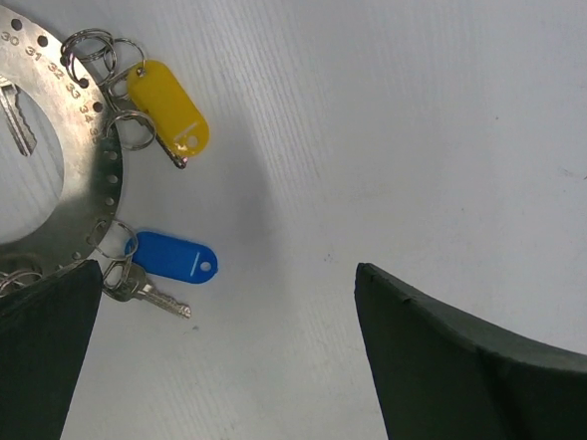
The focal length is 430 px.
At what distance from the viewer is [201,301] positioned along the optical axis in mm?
235

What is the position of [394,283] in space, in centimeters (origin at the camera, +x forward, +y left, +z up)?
(12.2, -2.7, -1.7)

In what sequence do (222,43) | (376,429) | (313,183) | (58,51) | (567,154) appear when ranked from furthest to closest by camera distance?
(376,429) > (567,154) > (313,183) > (222,43) > (58,51)

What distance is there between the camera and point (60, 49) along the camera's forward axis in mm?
174

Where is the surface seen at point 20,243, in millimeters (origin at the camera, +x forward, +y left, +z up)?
(198, 135, -12)

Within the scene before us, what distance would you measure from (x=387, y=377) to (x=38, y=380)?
0.294 ft

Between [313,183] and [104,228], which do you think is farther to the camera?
[313,183]

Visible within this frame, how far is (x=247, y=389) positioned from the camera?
0.856 feet

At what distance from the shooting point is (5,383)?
0.08 metres

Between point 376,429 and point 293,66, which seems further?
point 376,429

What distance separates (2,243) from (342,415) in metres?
0.23

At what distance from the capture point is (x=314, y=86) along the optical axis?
0.21m

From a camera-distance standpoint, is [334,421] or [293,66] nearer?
[293,66]

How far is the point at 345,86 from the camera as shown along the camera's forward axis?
8.64 inches

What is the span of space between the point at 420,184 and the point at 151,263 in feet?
0.50

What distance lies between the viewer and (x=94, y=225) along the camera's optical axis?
8.03 inches

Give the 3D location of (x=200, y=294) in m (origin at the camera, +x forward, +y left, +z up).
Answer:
(0.234, 0.051, -0.041)

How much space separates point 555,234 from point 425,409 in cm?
23.2

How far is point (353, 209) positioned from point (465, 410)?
0.17 m

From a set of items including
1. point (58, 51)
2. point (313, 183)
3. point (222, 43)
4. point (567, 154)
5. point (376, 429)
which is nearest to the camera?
point (58, 51)

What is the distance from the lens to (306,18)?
0.670 feet

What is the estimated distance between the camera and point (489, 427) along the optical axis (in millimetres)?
71

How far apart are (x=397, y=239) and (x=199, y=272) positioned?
113 mm
